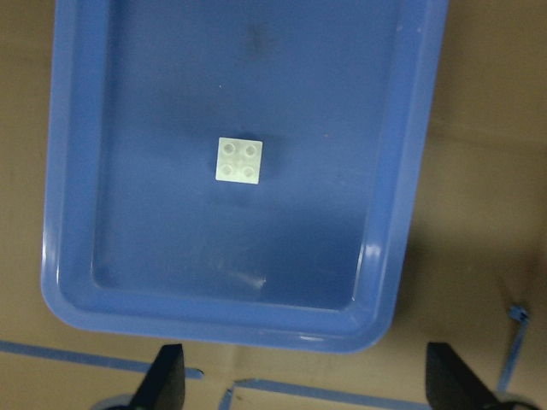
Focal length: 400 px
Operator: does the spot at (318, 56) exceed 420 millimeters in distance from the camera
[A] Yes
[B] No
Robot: B
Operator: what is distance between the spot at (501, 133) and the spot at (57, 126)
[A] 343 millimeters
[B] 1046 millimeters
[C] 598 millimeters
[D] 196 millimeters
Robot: A
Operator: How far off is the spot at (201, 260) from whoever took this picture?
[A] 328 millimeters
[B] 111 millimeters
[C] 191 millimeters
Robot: A
